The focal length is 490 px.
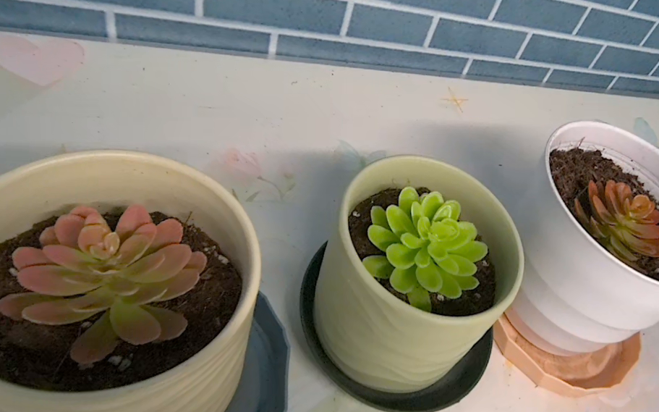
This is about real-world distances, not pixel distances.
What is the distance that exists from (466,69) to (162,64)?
0.980 ft

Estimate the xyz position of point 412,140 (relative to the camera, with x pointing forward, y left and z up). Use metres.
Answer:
(0.424, -0.075, 0.053)

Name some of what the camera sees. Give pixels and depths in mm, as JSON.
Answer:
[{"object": "saucer", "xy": [398, 400], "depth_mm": 279}]

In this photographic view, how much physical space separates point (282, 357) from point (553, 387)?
0.178 meters

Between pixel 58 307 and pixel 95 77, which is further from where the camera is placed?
pixel 95 77

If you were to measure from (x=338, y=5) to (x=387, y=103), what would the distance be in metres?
0.092

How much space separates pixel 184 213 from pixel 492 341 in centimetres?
19.3

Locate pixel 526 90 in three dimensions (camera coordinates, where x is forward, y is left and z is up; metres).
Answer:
(0.518, -0.224, 0.123)

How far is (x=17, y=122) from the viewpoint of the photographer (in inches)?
14.19

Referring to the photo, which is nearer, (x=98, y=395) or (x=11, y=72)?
(x=98, y=395)

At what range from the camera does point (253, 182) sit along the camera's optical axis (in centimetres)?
36.4

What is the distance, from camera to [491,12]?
475 millimetres

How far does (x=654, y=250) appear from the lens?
0.820 ft

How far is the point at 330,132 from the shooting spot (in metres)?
0.410

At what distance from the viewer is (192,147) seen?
0.372 m

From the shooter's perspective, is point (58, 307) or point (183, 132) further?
point (183, 132)

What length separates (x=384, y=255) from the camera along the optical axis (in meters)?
0.250

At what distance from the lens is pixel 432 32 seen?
1.587 ft
